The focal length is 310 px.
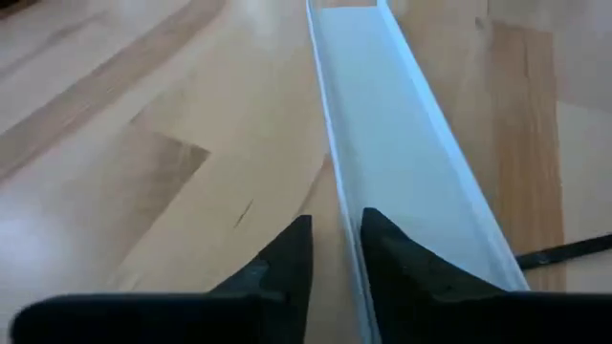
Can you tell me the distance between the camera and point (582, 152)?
4.57 inches

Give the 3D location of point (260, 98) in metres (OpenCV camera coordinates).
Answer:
(-0.021, -0.032, 0.132)

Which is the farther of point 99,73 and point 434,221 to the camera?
point 99,73

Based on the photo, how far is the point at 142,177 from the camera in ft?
0.360

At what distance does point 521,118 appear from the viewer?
12.5cm

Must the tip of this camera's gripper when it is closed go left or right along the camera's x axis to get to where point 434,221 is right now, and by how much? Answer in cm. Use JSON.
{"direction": "right", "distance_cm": 3.2}

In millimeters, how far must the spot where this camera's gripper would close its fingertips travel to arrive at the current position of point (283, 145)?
37

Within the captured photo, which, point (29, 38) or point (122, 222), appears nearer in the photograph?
point (122, 222)

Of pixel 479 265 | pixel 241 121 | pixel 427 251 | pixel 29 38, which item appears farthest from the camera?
pixel 29 38

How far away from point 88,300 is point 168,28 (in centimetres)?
15.6

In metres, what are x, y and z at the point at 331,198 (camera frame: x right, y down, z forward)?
(0.008, 0.008, 0.108)

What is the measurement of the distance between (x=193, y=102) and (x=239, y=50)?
3.8 cm

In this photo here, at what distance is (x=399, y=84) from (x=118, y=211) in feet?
0.399

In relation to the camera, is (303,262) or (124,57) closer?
(303,262)

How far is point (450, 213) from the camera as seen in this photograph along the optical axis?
4.14 inches

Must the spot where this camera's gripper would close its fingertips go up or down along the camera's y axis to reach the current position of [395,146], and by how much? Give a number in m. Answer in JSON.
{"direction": "up", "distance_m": 0.030}

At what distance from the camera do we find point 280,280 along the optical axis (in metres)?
0.062

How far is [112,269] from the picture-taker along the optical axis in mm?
94

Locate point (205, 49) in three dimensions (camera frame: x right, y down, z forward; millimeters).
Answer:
(-49, -60, 147)

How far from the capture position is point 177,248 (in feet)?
0.317

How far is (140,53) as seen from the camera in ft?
0.475

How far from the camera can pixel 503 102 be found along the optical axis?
13.0 centimetres

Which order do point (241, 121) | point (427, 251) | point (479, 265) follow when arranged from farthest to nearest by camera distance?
point (241, 121), point (479, 265), point (427, 251)

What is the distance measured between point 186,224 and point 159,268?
0.016 meters

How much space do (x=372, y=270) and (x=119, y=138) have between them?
10.5 centimetres

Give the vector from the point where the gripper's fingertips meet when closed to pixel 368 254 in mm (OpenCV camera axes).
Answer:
(8, 5, -15)

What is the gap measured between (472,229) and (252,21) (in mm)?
141
